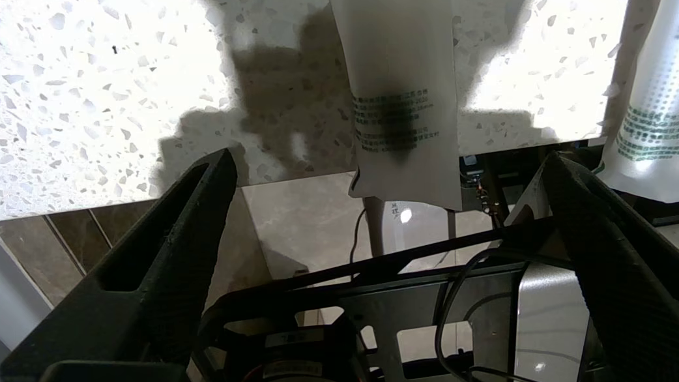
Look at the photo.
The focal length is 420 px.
> Who's closer to the camera, the spot at pixel 91,17 or the spot at pixel 664,222?
The spot at pixel 91,17 is closest.
> depth of the spot at pixel 14,110
Looks like 0.134 m.
> What is the depth value of the spot at pixel 213,102?
Approximately 0.132 m.
> Give the depth of the spot at pixel 279,378 relative to the camera.
The spot at pixel 279,378 sits about 0.278 m away.
